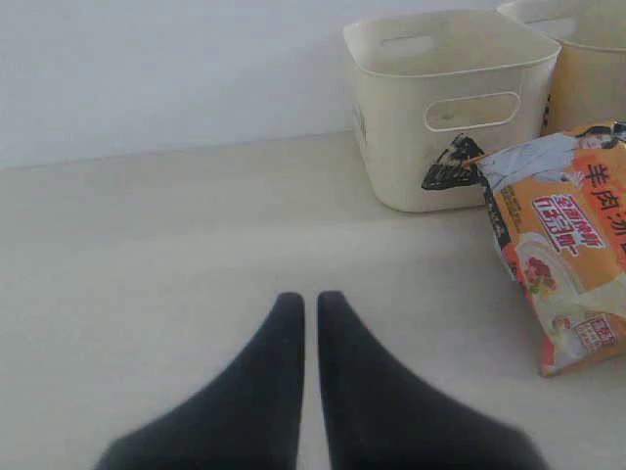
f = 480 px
[request] In 3D, how far are the fingertips from the orange bag at (x=567, y=255) in cm?
[reply] Measured at the fingertips, my distance to the orange bag at (x=567, y=255) is 22.4cm.
